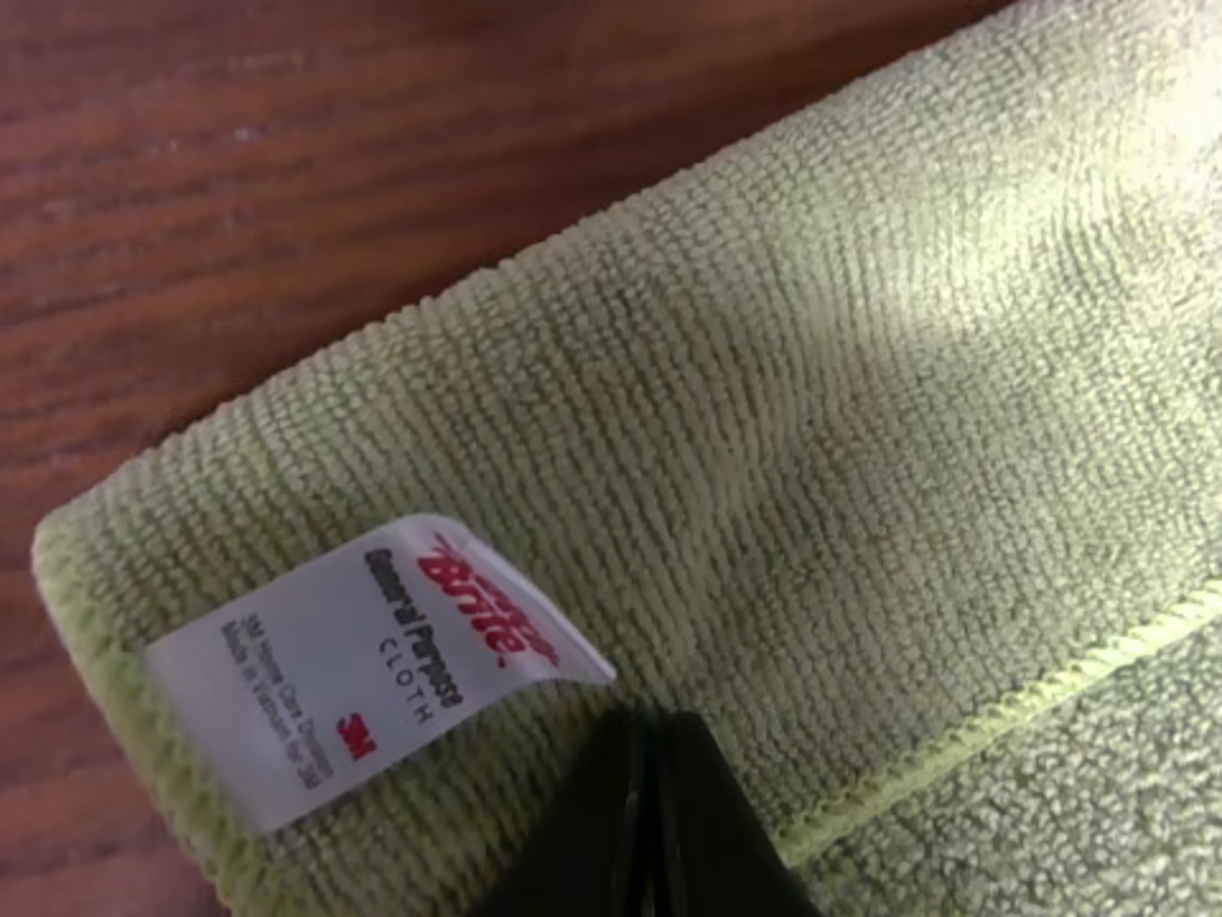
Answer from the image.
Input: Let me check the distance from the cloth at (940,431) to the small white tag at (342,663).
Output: They're about 2.9 inches apart.
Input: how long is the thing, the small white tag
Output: Maybe 1.5 inches.
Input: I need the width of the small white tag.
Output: I'd put it at 0.9 inches.
